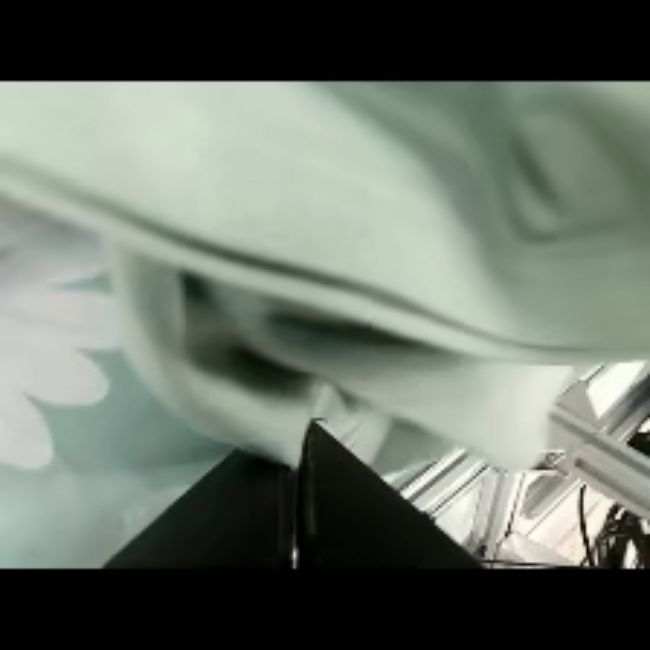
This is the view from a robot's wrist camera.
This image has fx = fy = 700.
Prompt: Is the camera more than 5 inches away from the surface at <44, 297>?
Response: yep

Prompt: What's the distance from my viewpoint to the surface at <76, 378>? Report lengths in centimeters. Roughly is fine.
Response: The camera is 17 centimeters from the surface at <76, 378>.

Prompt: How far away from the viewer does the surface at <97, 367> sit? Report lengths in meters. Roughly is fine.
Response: Somewhere near 0.17 meters.

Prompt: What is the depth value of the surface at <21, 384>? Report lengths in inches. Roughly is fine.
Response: It's about 6 inches away.

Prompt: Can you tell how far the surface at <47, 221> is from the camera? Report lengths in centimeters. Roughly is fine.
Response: It's about 15 centimeters away.

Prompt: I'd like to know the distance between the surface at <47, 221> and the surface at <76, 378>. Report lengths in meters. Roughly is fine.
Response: I'd say 0.04 meters.

